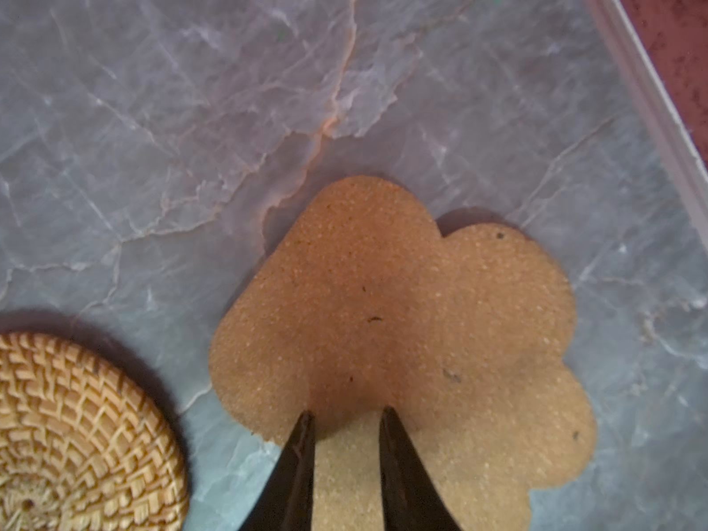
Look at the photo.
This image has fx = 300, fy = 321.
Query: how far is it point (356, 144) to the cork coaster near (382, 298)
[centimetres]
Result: 5 cm
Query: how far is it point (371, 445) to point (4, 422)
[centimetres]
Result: 12 cm
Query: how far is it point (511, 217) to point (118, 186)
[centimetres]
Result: 14 cm
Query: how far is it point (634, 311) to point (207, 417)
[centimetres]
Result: 15 cm
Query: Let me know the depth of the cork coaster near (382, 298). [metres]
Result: 0.10 m
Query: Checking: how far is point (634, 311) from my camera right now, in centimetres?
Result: 11 cm
